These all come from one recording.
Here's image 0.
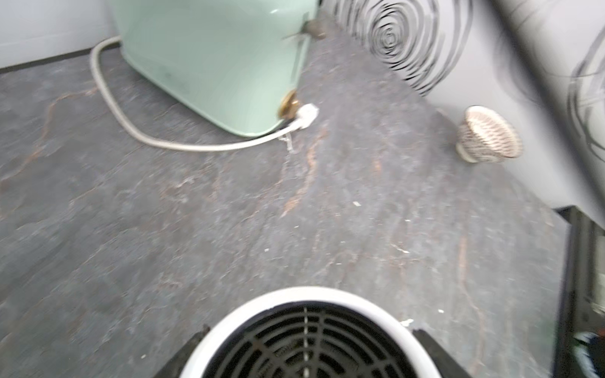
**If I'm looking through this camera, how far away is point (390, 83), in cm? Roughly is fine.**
54

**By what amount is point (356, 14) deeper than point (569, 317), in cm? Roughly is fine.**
26

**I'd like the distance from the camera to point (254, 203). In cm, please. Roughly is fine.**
31

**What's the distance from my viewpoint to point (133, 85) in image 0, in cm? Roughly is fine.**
35

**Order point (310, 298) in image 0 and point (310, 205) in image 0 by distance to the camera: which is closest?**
point (310, 298) in image 0

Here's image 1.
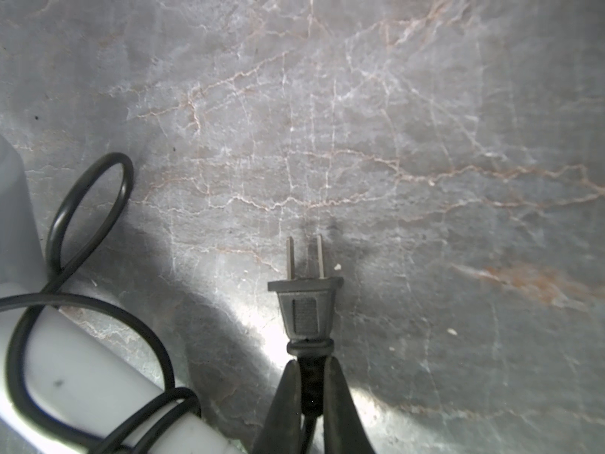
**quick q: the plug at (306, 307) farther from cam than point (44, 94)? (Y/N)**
N

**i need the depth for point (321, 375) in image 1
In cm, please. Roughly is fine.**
9

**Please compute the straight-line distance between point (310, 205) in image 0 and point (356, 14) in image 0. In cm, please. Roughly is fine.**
52

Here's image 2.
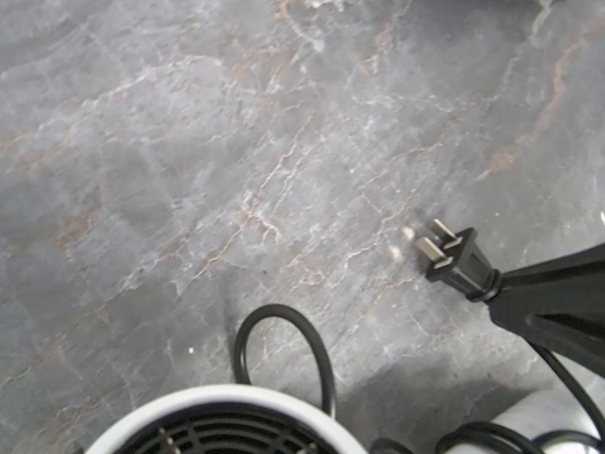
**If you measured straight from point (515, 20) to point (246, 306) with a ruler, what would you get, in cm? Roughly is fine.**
24

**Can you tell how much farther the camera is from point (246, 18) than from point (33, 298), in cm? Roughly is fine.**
6

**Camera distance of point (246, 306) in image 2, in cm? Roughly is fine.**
15

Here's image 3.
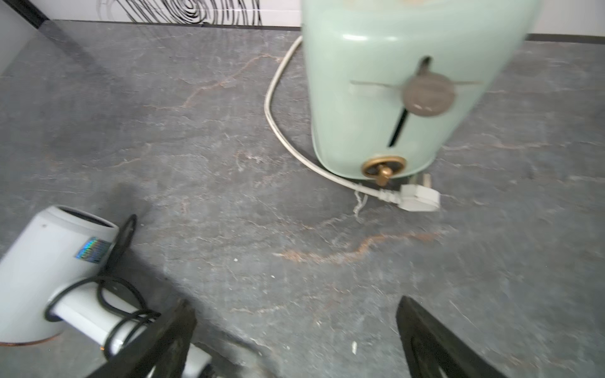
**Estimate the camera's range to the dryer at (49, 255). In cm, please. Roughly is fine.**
20

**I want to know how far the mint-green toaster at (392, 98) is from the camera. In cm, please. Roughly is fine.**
13

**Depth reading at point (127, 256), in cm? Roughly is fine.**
26

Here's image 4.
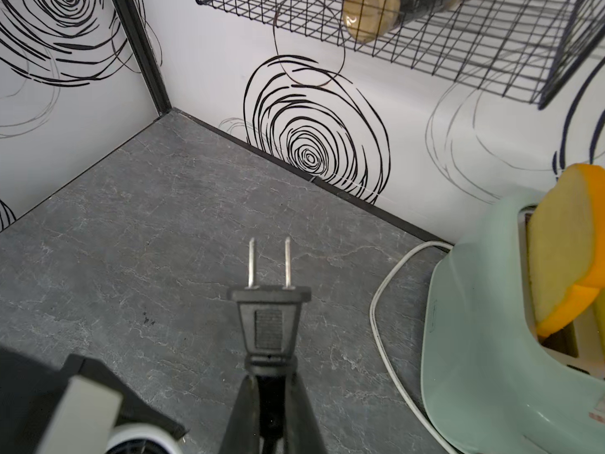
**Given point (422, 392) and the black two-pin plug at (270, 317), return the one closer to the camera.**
black two-pin plug at (270, 317)

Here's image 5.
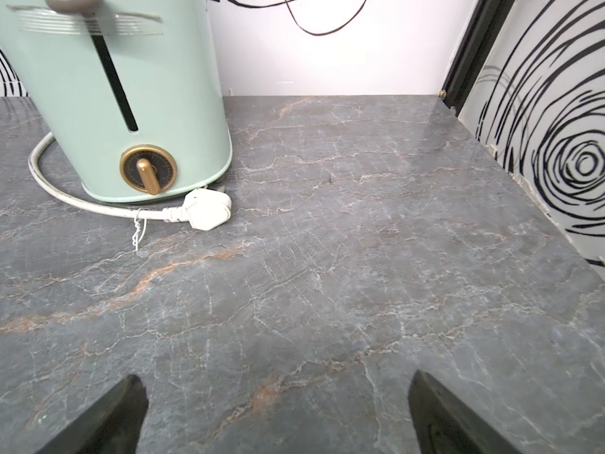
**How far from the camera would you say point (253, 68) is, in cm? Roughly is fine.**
41

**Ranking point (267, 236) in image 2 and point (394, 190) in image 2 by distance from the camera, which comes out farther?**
point (394, 190) in image 2

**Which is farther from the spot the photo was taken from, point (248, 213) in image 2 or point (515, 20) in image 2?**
point (515, 20) in image 2

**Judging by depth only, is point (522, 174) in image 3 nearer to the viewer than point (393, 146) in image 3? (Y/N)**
N

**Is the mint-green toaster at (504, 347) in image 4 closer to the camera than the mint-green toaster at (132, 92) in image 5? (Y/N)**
N

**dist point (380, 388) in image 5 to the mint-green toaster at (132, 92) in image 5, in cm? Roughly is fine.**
23

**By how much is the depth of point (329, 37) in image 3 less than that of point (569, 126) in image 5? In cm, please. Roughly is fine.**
19

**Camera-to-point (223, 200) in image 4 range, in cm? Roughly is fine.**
51

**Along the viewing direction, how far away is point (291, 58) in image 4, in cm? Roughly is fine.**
44

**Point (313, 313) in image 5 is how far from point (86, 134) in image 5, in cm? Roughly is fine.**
19

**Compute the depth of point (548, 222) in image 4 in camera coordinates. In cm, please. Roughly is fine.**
26

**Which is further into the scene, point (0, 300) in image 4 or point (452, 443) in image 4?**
point (0, 300) in image 4

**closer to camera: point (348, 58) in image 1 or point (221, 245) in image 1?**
point (348, 58) in image 1

